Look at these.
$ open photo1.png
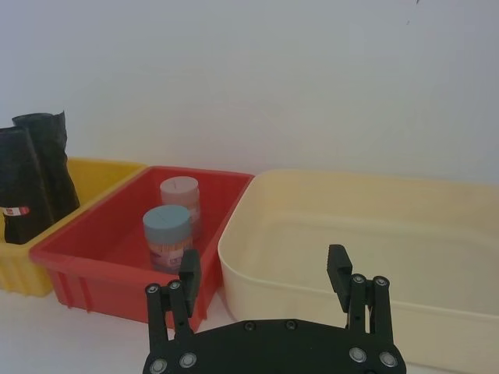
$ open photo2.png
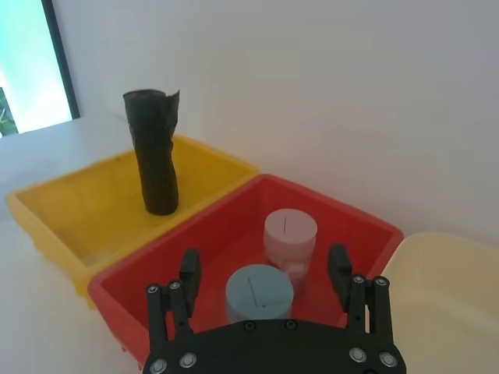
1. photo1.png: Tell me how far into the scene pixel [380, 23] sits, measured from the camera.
I'd estimate 36.9 centimeters.
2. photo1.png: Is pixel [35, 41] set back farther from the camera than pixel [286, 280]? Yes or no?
yes
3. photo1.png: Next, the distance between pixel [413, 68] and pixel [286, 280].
~31.0 centimeters
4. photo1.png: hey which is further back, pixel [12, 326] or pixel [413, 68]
It's pixel [413, 68].
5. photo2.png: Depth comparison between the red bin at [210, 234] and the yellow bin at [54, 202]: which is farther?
The yellow bin sits farther back.
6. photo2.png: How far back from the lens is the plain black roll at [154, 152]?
40.0 centimeters.
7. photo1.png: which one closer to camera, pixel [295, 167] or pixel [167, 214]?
It's pixel [167, 214].
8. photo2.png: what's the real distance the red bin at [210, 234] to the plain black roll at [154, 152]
Best guess: 13.7 centimeters.
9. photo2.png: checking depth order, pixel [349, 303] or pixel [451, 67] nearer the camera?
Pixel [349, 303].
